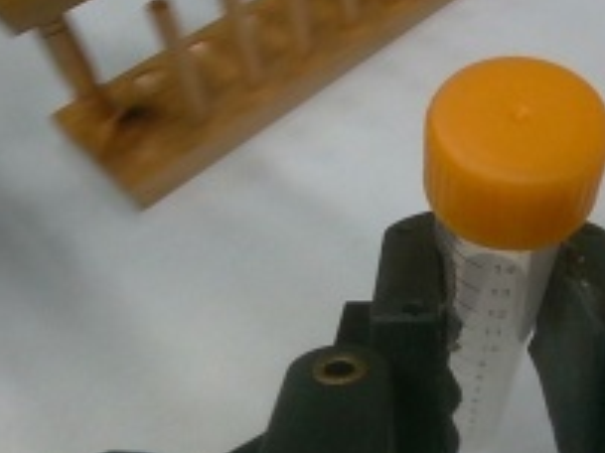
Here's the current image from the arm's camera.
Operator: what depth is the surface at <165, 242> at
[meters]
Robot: about 0.285 m
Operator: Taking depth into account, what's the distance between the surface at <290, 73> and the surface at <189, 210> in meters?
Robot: about 0.081 m
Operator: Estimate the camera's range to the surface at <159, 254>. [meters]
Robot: about 0.281 m
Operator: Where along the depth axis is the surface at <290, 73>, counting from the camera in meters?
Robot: about 0.315 m
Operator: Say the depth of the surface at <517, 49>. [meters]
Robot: about 0.326 m
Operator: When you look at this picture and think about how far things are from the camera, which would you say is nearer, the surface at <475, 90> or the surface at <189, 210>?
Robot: the surface at <475, 90>
